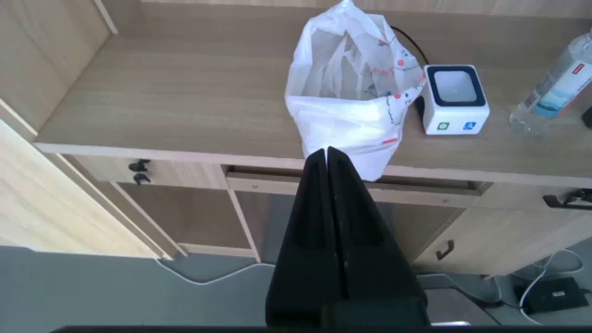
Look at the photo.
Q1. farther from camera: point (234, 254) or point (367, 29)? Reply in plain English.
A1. I think point (234, 254).

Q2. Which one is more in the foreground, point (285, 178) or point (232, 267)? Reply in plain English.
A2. point (285, 178)

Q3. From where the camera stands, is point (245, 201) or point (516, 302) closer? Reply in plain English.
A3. It looks like point (245, 201) is nearer.

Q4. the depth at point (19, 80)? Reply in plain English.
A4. I'd estimate 43.3 cm.

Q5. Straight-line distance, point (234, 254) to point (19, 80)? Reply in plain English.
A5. Best guess: 71.6 cm.

